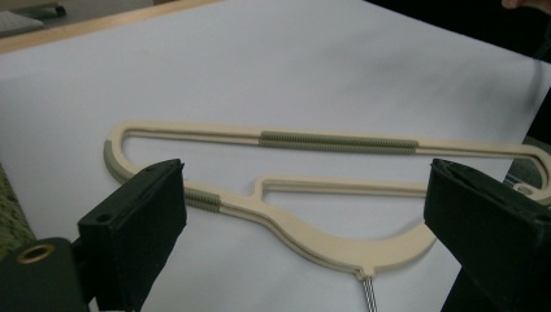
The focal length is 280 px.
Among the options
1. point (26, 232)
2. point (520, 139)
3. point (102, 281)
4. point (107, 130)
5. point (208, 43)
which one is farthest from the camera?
point (208, 43)

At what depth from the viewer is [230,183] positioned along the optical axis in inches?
9.16

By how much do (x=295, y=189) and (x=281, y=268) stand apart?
67mm

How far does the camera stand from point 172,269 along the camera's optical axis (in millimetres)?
182

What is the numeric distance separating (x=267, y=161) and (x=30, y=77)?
0.285 m

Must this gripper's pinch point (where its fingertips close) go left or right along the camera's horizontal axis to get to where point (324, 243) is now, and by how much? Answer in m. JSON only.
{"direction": "right", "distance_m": 0.024}

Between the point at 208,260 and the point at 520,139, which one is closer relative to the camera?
the point at 208,260

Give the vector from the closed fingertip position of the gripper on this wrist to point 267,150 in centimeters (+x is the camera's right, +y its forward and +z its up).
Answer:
(-1.8, 15.0, 1.3)

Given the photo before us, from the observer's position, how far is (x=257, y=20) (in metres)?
0.465

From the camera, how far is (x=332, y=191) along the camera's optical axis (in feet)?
0.772

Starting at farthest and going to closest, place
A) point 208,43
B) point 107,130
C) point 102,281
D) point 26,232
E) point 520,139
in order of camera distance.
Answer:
point 208,43
point 520,139
point 107,130
point 26,232
point 102,281

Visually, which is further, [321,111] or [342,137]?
[321,111]

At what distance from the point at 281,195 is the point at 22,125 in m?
0.248

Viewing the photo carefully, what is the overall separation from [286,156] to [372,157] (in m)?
0.082

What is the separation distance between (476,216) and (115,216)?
88 mm

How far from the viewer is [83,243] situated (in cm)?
6.0

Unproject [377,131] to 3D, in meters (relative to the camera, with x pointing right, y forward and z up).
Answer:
(0.106, 0.292, 0.025)

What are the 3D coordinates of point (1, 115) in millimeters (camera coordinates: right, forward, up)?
(-260, 266, 39)

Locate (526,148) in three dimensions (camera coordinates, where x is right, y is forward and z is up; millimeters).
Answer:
(251, 280, 7)

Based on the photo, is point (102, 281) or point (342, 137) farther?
point (342, 137)

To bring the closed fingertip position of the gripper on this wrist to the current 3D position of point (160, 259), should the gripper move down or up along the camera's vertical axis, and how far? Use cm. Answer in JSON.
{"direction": "down", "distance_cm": 2.1}

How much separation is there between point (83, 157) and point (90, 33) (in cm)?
29.3

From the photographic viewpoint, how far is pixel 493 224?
0.067 meters

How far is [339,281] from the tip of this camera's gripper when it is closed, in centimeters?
10.9

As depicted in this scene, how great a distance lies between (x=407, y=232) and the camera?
21.1 cm

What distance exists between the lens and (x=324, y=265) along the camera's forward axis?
19.2 cm

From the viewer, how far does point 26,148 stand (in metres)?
0.240
